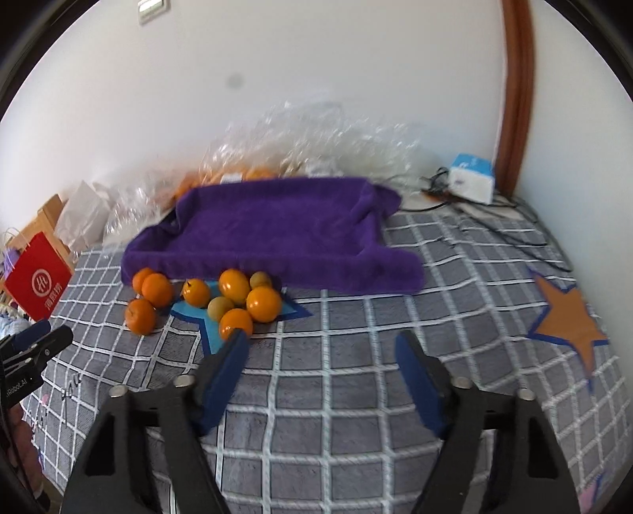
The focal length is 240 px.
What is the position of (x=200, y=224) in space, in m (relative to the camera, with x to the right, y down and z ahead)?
(-0.200, -0.076, 0.369)

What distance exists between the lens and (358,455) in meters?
0.135

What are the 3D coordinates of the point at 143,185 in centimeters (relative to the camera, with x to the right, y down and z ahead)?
(-37.4, -17.8, 39.3)

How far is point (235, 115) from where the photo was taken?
1.424 ft

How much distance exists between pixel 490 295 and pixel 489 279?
2.7cm

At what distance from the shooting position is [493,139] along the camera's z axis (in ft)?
1.403

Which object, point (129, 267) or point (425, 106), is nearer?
point (129, 267)

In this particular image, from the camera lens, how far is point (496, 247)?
28.6 centimetres

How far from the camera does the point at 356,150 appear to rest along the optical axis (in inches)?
16.90

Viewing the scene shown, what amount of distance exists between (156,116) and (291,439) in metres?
0.679

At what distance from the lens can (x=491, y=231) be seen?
1.030 ft

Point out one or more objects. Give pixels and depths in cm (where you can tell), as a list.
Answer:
- checked grey bedspread (356, 356): 19.8 cm
- purple towel (277, 233): 32.8 cm
- blue-white box (473, 178): 36.0 cm
- red paper bag (36, 277)

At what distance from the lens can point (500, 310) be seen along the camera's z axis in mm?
204

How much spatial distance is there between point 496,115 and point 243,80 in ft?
1.918

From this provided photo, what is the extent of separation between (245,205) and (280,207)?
6.8 cm

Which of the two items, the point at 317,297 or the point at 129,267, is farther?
the point at 129,267

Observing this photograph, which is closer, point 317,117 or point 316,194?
point 316,194

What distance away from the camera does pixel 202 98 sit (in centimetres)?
39.7
